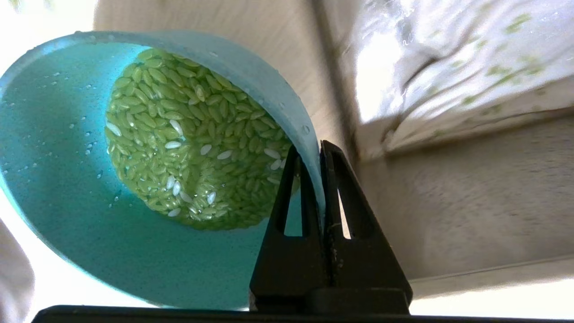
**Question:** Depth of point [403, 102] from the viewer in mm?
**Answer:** Around 324 millimeters.

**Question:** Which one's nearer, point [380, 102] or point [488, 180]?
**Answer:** Going with point [488, 180].

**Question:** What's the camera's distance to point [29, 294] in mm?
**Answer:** Point [29, 294] sits about 241 millimeters away.

